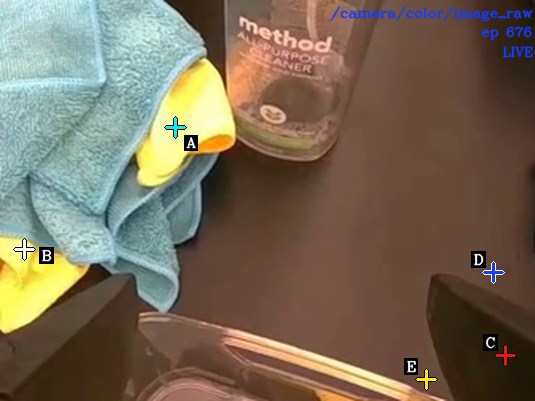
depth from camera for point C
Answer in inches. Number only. 3.3
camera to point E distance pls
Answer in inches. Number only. 11.4
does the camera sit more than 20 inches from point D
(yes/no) No
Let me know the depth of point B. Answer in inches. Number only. 10.6
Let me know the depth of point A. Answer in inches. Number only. 11.5
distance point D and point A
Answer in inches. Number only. 8.2
